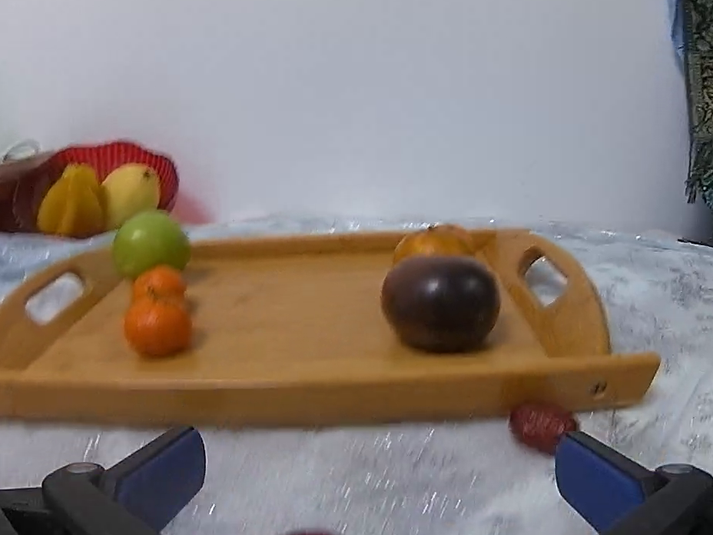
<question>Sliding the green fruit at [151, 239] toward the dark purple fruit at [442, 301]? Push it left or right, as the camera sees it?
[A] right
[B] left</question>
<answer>[A]</answer>
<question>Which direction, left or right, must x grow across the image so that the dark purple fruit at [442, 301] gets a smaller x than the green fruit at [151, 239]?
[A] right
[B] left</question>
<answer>[B]</answer>
